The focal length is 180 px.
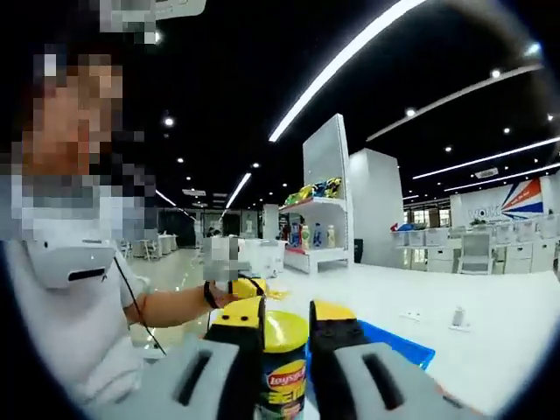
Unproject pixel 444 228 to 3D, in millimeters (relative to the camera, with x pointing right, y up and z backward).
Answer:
(2152, -259, -1889)

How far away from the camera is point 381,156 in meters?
3.205

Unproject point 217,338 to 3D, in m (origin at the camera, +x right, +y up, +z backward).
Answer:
(-0.031, -0.056, -0.061)

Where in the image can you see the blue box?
(394, 346)

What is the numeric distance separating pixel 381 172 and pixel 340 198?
2219 mm

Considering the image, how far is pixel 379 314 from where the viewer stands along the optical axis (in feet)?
1.640

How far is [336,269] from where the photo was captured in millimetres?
1335

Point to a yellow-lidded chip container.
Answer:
[283, 372]

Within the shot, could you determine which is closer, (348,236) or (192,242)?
(348,236)

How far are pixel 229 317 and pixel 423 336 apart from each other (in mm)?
523

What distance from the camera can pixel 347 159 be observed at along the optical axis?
1.448 metres

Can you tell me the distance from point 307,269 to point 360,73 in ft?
7.639

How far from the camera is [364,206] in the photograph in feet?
9.551

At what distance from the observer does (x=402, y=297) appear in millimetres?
598

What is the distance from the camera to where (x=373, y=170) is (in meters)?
2.988

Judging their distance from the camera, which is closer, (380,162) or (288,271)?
(288,271)

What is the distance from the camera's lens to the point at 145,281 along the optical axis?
0.966 meters

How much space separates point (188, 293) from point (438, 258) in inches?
103.11

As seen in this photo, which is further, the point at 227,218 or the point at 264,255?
the point at 227,218
